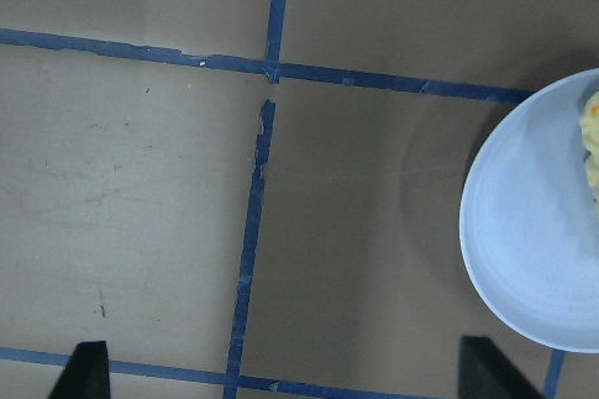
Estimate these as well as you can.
The off-center distance of the plate located at x=540, y=268 from the gripper centerline is 20.9 cm right.
